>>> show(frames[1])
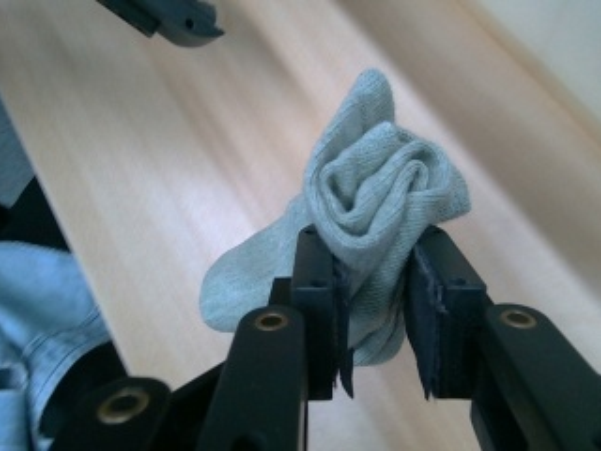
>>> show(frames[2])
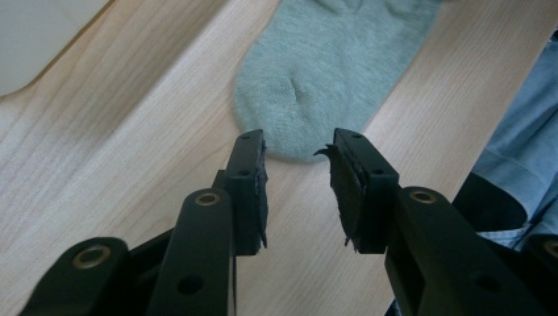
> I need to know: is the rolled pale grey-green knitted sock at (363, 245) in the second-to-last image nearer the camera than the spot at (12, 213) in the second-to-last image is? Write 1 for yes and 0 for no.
1
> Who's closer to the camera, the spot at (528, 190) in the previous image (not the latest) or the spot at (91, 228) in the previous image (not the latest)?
the spot at (528, 190) in the previous image (not the latest)
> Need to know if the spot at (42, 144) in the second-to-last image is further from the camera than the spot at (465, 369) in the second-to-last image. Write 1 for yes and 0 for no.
1
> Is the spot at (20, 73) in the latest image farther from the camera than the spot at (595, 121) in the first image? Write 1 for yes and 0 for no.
0
